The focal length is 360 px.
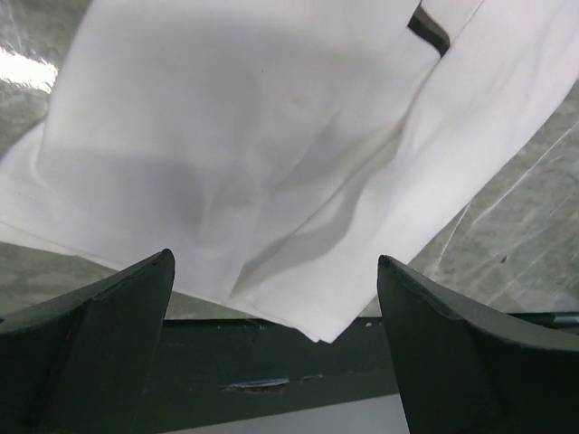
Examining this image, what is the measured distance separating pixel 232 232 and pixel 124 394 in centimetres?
11.6

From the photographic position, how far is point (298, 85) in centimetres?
17.7

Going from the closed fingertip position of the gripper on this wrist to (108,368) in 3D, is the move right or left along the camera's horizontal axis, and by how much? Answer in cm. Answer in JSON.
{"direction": "left", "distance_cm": 4.3}

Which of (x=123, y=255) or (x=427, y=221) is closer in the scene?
(x=123, y=255)

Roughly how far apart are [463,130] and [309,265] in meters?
0.136

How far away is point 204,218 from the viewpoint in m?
0.201

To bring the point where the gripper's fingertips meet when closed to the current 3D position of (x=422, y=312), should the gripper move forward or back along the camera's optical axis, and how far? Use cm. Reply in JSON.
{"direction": "back", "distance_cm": 5.1}

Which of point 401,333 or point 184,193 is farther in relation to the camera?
point 184,193

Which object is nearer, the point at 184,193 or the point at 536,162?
the point at 184,193

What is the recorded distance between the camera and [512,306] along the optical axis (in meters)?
0.398

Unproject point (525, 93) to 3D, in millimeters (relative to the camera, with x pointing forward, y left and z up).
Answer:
(231, -157, 83)

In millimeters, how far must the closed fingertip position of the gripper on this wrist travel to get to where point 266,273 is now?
93

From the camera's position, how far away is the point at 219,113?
17.2cm

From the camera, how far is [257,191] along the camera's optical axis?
20.3 cm

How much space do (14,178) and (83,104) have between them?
1.84 inches

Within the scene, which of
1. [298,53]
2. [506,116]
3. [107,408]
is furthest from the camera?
[506,116]

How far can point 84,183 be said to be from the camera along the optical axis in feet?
0.551

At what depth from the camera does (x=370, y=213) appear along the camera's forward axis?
243 millimetres

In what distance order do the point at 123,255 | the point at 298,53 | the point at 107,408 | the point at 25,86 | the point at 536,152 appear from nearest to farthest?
the point at 107,408, the point at 25,86, the point at 298,53, the point at 123,255, the point at 536,152

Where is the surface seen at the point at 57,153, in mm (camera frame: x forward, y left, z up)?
(157, 103, 30)

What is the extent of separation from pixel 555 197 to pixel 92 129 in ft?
1.176

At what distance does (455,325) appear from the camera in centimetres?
7.9

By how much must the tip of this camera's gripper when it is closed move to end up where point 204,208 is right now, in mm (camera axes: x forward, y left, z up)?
(48, 40, 24)

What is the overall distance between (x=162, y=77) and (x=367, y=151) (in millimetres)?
121

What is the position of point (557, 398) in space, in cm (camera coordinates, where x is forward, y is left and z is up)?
(5.3, -4.1, -2.7)

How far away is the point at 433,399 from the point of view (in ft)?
0.296

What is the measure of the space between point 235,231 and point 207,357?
110 mm
